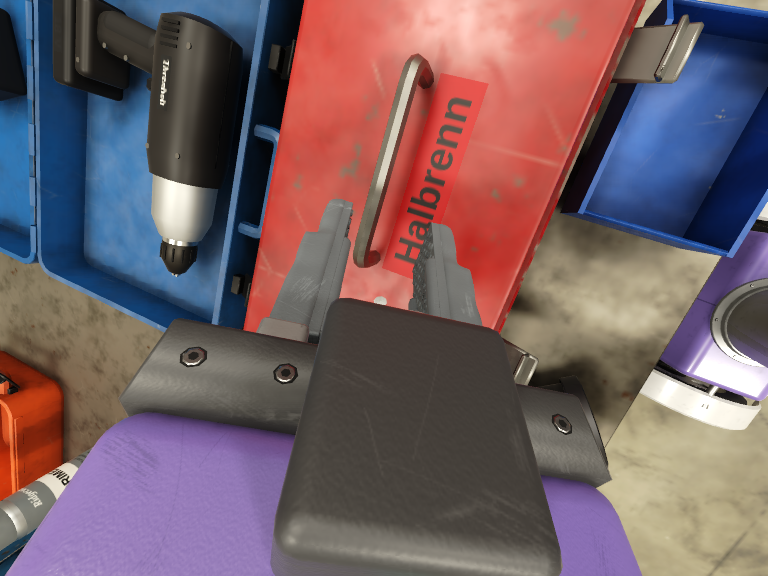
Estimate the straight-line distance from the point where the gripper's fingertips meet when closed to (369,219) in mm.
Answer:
36

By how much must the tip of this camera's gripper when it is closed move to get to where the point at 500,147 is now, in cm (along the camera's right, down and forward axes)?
(6.6, -5.7, 3.6)

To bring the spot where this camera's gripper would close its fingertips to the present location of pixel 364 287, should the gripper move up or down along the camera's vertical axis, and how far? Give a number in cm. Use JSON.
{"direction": "down", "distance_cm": 2.3}

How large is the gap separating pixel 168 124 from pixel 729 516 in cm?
187.9

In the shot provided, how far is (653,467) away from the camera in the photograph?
3.914 feet

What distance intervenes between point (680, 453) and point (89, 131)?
5.854 ft

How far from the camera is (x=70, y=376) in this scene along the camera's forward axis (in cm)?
64.2

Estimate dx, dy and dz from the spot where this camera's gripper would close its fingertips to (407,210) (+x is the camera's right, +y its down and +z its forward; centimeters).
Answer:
(1.4, -2.6, 5.8)

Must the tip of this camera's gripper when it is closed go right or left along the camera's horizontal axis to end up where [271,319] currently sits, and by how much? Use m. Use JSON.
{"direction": "left", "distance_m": 0.030}

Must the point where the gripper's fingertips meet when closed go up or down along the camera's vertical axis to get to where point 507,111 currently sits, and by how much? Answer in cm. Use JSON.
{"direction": "up", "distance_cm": 7.5}

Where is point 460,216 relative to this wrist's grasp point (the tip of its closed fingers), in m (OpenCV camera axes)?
(0.046, -0.020, 0.050)

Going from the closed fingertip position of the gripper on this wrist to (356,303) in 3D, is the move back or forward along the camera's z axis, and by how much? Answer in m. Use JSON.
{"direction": "back", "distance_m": 0.101}

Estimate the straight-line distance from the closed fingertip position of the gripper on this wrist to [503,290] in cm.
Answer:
9.3

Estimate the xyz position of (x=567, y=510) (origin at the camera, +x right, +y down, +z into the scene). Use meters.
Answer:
(0.033, 0.040, 0.060)

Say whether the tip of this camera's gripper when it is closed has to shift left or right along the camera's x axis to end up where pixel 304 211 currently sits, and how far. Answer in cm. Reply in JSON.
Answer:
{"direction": "left", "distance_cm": 5.6}

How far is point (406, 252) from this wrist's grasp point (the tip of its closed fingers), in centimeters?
6.6

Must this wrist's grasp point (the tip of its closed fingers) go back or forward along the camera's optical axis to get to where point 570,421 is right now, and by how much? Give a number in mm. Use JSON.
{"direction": "back", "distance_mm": 81}

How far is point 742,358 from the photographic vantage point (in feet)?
2.419

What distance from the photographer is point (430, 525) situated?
0.035m

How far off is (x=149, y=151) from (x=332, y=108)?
28.4 centimetres
